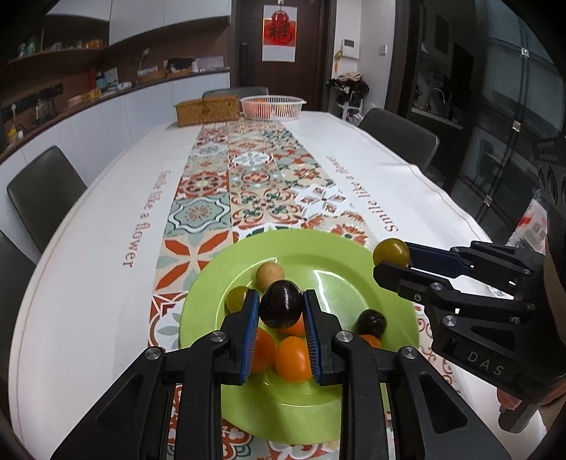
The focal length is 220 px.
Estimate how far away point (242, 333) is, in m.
0.08
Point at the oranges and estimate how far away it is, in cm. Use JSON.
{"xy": [293, 358], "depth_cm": 14.0}
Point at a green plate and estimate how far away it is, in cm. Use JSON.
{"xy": [329, 262], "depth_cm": 23.4}
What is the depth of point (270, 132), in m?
0.61
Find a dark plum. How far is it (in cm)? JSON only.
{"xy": [281, 309], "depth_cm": 10.7}
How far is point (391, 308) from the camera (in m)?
0.19
